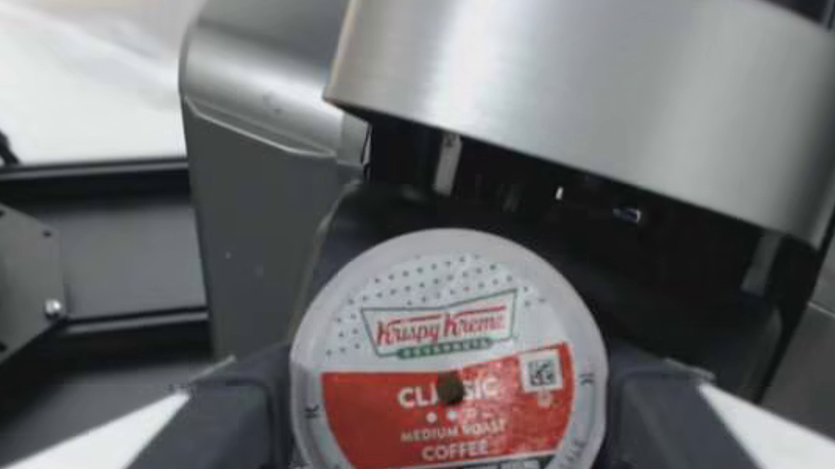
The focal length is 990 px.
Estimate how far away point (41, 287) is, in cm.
54.8
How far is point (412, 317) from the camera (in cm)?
11.7
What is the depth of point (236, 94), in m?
0.257
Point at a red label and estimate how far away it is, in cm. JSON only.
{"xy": [391, 424], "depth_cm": 11.8}
